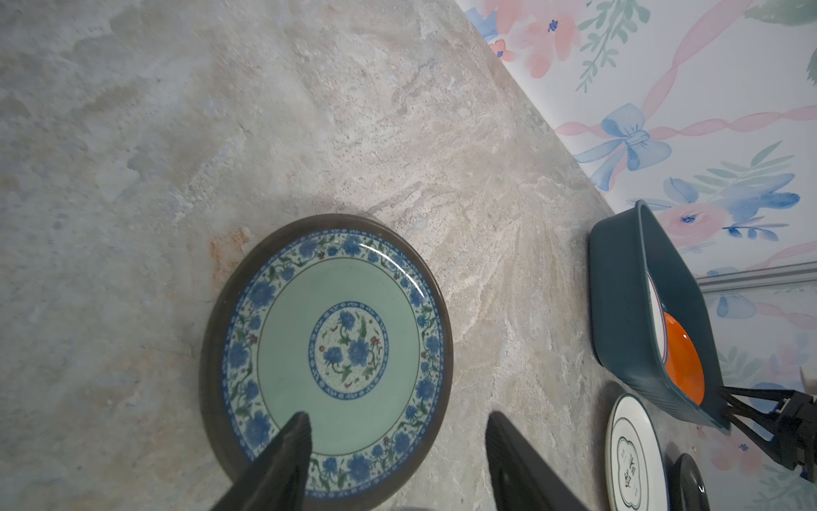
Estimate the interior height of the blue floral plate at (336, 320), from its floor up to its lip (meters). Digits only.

0.015

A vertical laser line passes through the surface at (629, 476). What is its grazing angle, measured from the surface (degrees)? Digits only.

90

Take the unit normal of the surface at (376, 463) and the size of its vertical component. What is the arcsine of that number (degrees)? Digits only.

56

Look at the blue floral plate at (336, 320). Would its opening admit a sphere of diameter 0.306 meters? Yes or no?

No

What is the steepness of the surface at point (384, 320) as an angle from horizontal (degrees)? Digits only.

4

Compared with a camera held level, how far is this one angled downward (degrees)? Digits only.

49

